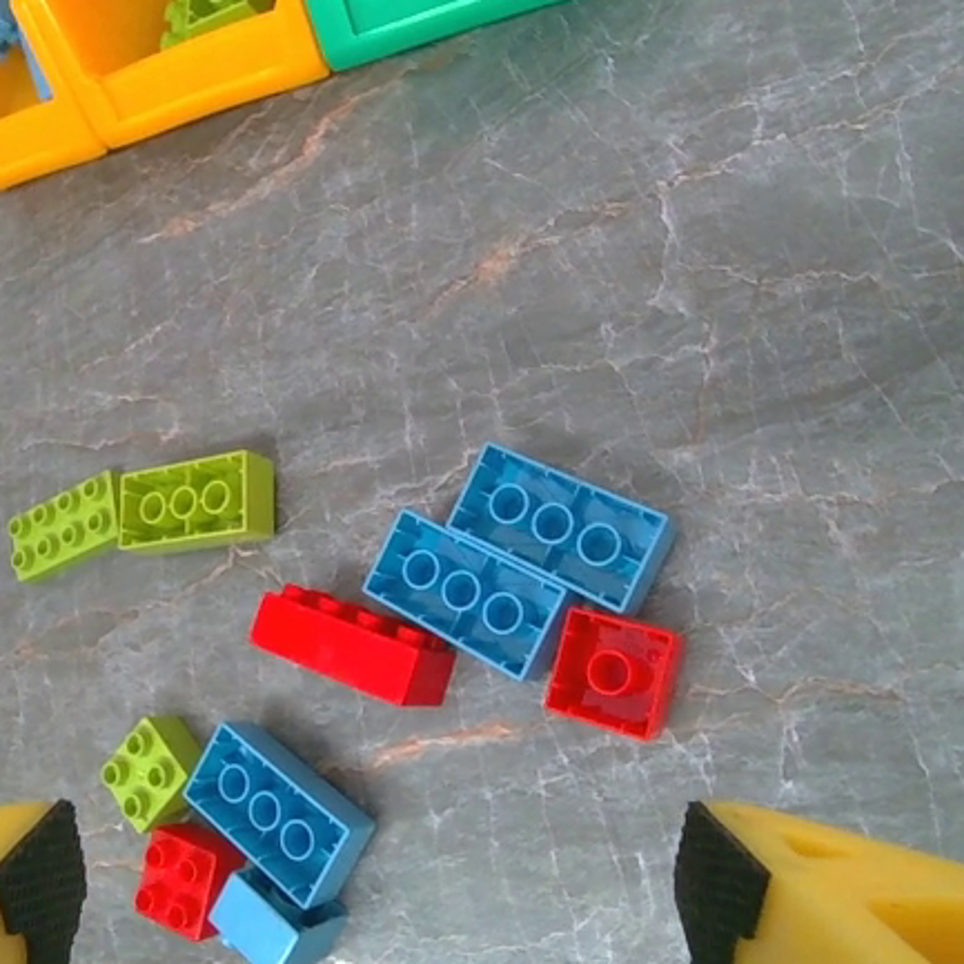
> Keeping the small green brick at 145,775 where it is, which way must the red lego at 392,660 be moved to reach it, right or left?
left
> answer left or right: which way must the blue brick at 299,831 move to be horizontally centred in the image?
right
> Is advancing the gripper 8 cm enough to take its fingertips past the red lego at 392,660? Return a boolean.
False
> Tell me whether the blue brick at 299,831 needs to go down or up in the image to reach the red lego at 392,660.
up
